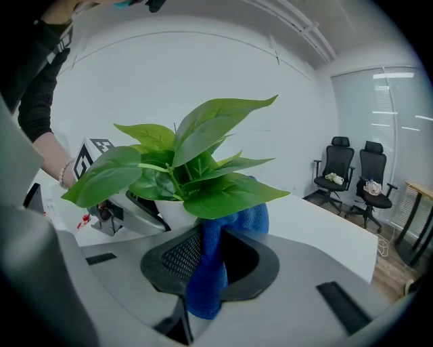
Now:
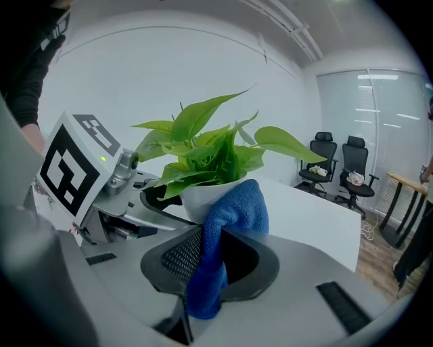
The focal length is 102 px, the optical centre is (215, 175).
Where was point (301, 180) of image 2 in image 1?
[316, 188]
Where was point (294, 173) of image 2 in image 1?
[309, 181]
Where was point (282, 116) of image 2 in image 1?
[297, 119]
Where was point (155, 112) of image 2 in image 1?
[166, 115]
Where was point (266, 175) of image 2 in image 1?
[279, 180]
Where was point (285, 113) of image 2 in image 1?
[300, 116]
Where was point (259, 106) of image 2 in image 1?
[272, 109]
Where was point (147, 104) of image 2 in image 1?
[158, 107]
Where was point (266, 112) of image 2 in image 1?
[280, 115]
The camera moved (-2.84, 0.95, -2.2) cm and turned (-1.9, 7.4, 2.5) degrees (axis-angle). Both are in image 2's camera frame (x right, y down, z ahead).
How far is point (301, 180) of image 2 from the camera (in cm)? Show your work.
Match in image 1: (316, 188)
Lens distortion: too large to triangulate
Depth by eye ≈ 178.8 cm
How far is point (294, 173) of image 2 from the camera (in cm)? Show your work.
Match in image 1: (309, 181)
Lens distortion: too large to triangulate
Depth by eye ≈ 157.1 cm
